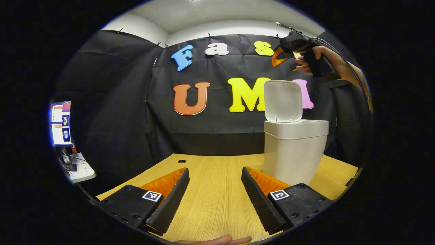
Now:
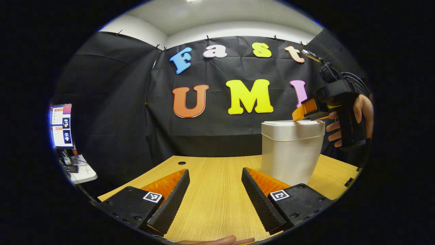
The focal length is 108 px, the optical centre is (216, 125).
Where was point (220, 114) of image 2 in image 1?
[221, 111]
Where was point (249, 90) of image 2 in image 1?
[251, 87]
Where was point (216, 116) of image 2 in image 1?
[217, 114]
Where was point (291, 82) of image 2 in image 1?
[293, 81]
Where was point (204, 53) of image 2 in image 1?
[206, 51]
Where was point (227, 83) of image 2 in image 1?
[228, 81]
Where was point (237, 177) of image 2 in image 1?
[238, 176]
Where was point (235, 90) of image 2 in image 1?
[237, 88]
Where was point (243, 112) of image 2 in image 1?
[245, 110]
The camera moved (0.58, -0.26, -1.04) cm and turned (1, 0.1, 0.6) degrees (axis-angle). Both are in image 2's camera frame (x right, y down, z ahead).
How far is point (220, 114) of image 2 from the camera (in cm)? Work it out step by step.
Match in image 1: (221, 111)
Lens distortion: small
Corrected for the turn = (221, 111) rotated by (-1, -0.1, -0.6) degrees = (221, 113)
Disparity in x = 221 - 220 = 1 px, too small to triangulate
Depth: about 75.7 cm
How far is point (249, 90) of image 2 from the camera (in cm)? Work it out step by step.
Match in image 1: (251, 87)
Lens distortion: too large to triangulate
Depth: about 74.8 cm
